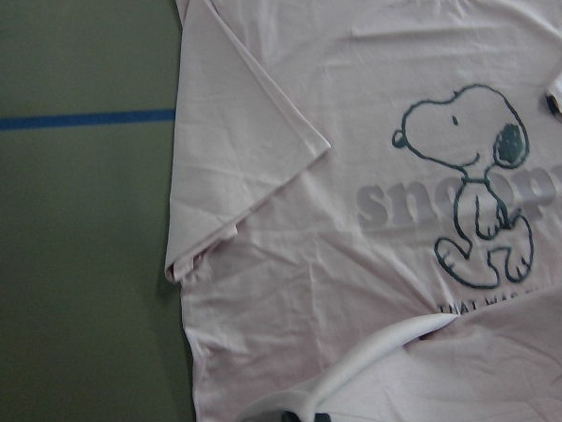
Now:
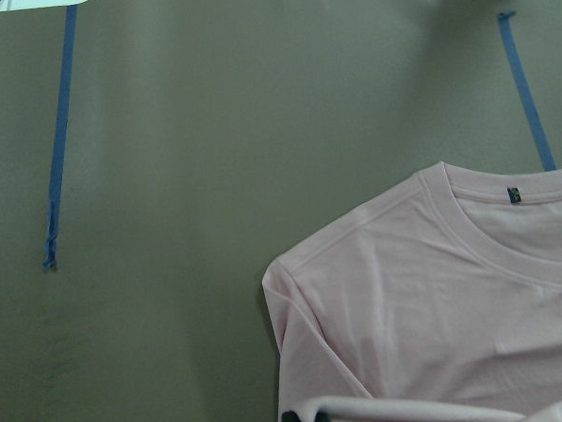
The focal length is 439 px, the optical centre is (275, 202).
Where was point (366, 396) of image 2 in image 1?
[250, 58]
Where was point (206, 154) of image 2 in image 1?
out of view
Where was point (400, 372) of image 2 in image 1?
[277, 47]
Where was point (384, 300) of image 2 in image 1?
out of view
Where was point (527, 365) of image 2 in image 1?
[374, 47]
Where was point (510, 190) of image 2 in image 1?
out of view
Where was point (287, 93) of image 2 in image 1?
out of view
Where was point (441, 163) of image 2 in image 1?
out of view
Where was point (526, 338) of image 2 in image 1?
[377, 28]
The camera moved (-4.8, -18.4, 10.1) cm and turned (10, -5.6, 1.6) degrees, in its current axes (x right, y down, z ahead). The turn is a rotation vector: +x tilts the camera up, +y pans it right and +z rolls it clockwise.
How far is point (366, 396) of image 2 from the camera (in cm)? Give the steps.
In image 1: (250, 58)
Lens distortion: small
Without the rotation = (250, 58) rotated by (-10, 5.6, -1.6) degrees = (290, 139)
Parallax in y = 139 - 396 = -257 px
Pixels from centre = 139 - 202 = -63 px
Depth = (focal length × move down - pixels from centre × move ahead) / parallax = (439 × (-18.4) - (-63) × 10.1) / (-257) = (-8077.6 - (-636.3)) / (-257) = -7441.3 / (-257) = 29.0 cm
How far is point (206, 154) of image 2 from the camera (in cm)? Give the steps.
In image 1: out of view, so can't triangulate
Estimated depth ≈ 36.2 cm
